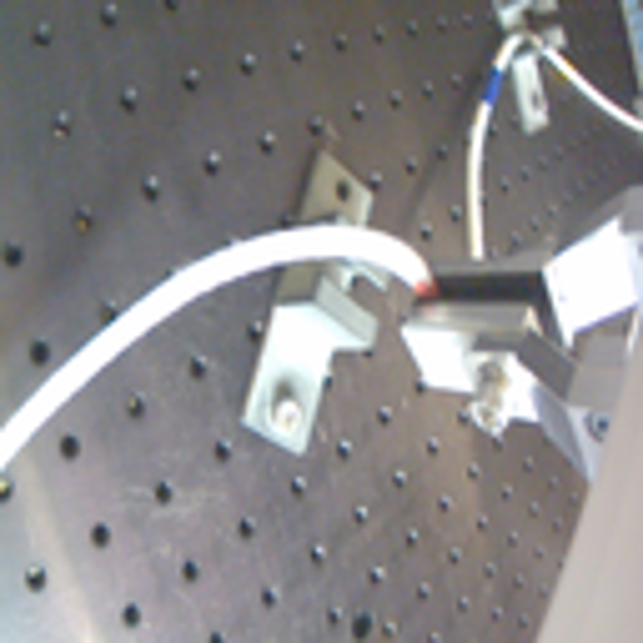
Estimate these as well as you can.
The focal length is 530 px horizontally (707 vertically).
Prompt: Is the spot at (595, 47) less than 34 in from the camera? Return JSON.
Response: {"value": true}

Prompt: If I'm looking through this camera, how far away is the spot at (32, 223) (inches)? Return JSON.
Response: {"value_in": 5.9}

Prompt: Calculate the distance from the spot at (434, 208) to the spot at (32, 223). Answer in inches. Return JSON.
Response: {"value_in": 7.1}

